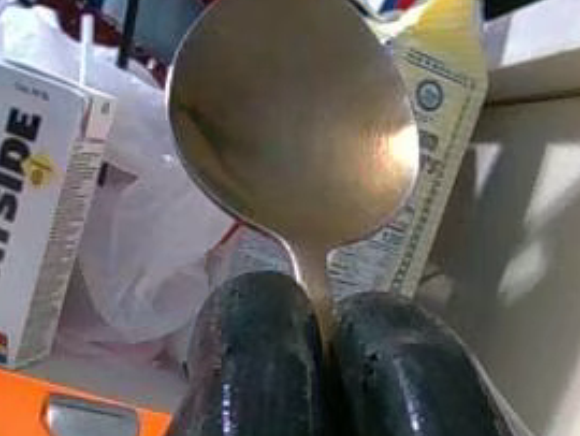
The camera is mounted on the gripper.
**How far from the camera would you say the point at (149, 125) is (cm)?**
36 cm

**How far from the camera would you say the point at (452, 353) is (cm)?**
7 cm

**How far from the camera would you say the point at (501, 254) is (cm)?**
48 cm

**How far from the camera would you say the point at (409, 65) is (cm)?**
39 cm

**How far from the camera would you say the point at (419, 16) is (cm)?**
39 cm

